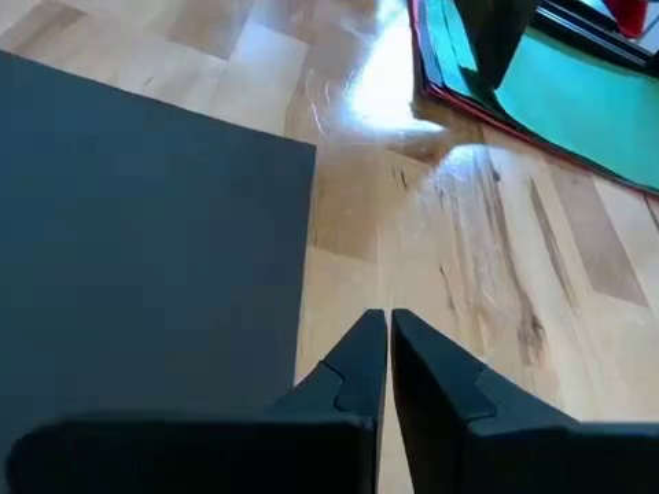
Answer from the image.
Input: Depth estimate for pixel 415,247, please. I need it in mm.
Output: Approximately 208 mm.
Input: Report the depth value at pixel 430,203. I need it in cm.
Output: It's about 23.2 cm away.
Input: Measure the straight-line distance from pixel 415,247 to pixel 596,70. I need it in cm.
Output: About 39.3 cm, straight-line.
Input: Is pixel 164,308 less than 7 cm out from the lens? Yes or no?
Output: no
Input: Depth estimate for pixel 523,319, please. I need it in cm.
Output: About 20.5 cm from the camera.
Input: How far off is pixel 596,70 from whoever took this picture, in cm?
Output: It's roughly 45.6 cm from the lens.
